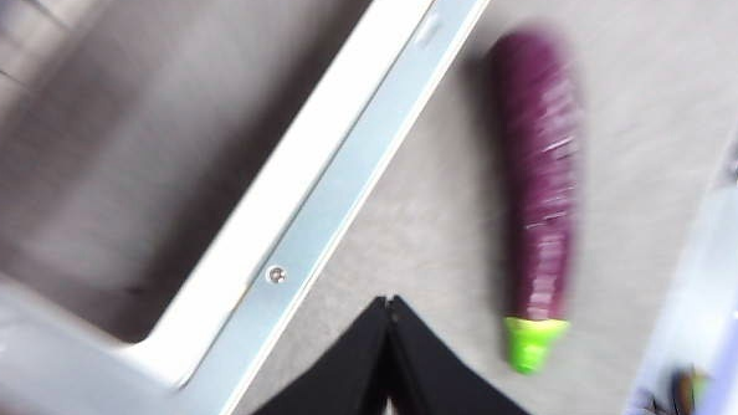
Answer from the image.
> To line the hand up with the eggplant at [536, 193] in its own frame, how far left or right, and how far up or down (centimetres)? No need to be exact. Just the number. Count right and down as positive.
[+7, +2]
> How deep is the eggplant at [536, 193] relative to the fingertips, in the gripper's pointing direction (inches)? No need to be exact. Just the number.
6
